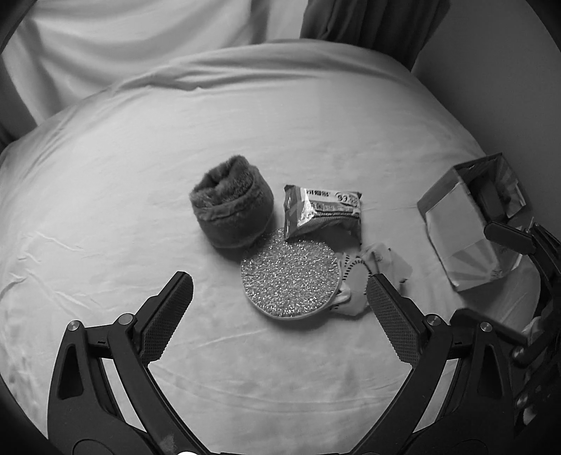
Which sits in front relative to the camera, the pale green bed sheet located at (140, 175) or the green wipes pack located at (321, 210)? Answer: The green wipes pack
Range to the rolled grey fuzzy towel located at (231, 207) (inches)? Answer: 7.7 inches
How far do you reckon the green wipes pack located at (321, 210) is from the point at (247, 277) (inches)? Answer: 4.1 inches
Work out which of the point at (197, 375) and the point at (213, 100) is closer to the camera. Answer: The point at (197, 375)
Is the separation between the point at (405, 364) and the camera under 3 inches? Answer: No
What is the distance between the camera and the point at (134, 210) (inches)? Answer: 9.5 inches
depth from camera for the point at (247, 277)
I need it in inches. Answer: 8.3 inches
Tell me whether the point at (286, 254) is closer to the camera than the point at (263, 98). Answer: Yes
